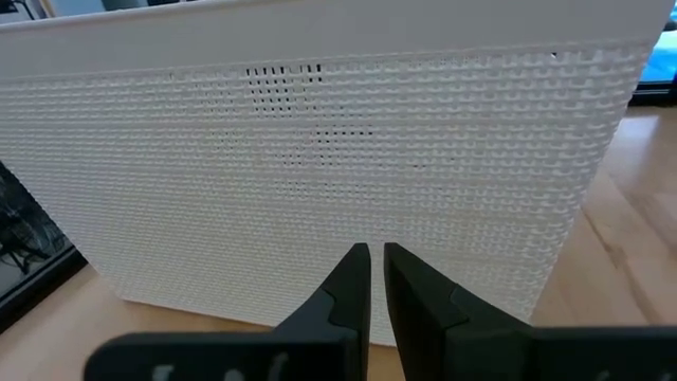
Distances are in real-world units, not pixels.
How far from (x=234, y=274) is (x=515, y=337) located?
21.8 centimetres

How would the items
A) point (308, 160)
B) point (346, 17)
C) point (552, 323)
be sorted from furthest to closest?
point (552, 323)
point (308, 160)
point (346, 17)

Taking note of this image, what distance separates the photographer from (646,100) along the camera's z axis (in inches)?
22.20

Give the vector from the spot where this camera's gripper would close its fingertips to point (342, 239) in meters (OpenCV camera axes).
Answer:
(-0.010, 0.005, 0.077)

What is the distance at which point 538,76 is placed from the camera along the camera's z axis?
0.380 ft

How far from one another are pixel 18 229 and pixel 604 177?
2266mm

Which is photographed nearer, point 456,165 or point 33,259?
point 456,165

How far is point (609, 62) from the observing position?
0.358ft

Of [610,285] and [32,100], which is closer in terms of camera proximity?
[32,100]

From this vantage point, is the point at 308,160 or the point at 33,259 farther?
the point at 33,259

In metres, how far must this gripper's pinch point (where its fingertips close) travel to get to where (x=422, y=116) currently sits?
0.060

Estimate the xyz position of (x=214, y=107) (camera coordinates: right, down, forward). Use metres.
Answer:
(-0.058, -0.039, 0.154)

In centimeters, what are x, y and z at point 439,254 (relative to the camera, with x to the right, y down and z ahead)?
(5.0, 3.1, 17.6)

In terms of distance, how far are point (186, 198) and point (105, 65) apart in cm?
7.7

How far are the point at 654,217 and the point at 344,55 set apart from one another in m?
0.367

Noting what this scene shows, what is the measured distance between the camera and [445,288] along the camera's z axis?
2.90 inches

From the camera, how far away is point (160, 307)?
29.6cm

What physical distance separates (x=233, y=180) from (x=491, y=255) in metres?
0.136

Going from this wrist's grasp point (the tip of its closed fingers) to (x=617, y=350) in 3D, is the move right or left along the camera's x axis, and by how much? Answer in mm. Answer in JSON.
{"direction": "right", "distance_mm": 19}

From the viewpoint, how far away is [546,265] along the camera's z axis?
6.51 inches

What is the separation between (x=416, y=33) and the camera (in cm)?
11.7

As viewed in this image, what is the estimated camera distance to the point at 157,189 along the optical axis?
0.650 ft

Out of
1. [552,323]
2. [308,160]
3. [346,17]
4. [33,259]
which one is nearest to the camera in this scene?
[346,17]

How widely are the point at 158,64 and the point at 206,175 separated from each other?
0.058m

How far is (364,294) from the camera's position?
7.2 centimetres

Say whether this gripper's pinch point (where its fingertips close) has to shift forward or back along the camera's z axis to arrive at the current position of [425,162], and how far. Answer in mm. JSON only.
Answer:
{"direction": "forward", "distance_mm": 37}

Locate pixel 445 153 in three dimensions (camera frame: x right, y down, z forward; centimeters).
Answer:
(4.3, -1.7, 14.2)
